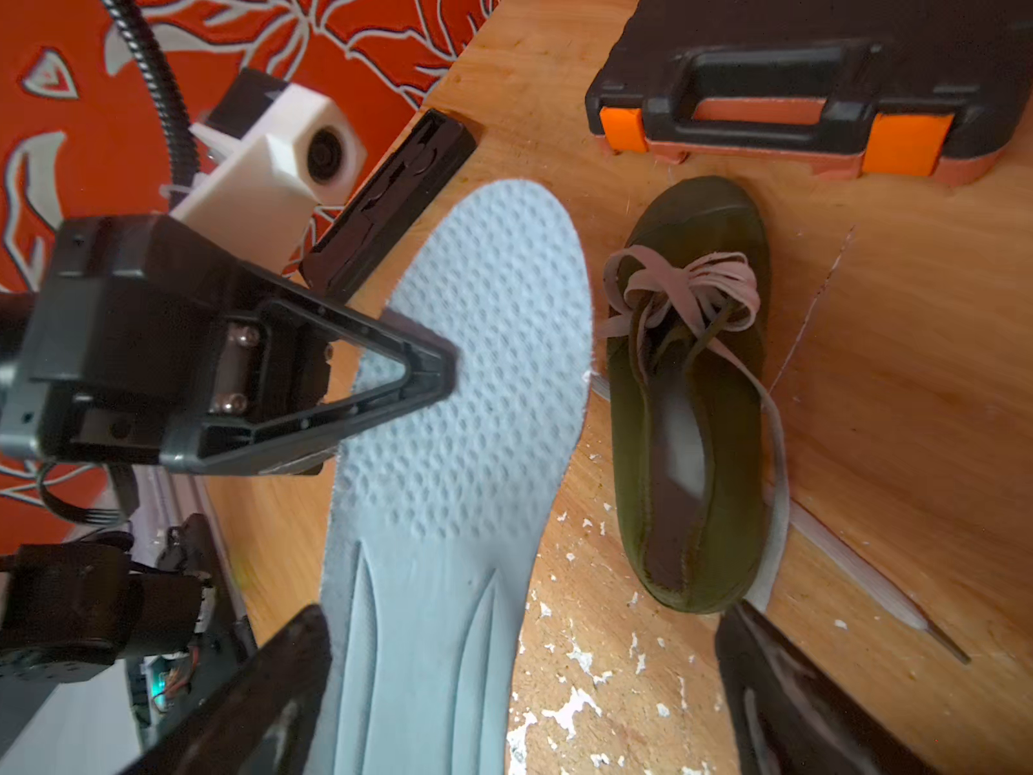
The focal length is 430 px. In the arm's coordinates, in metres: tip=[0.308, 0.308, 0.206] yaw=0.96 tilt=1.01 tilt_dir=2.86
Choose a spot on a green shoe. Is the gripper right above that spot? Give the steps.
Green shoe: pixel (684, 403)
Going straight down, the gripper lands at: (683, 619)
Gap right in the image: about 0.024 m
Gap up in the image: about 0.098 m
Image right, in the arm's axes = (cos(yaw), sin(yaw)) = (cos(0.96), sin(0.96)) = (0.574, 0.819)
Image up, in the arm's axes = (-sin(yaw), cos(yaw)) = (-0.819, 0.574)
Move = gap right * image right + gap up * image up = 0.024 * (0.574, 0.819) + 0.098 * (-0.819, 0.574) = (-0.066, 0.076) m
New position = tip + move = (0.308, 0.308) + (-0.066, 0.076) = (0.242, 0.384) m
Length of the move = sqrt((-0.066)^2 + 0.076^2) = 0.101 m
Lined up (within 0.02 m)? 0.101 >= 0.02, so no
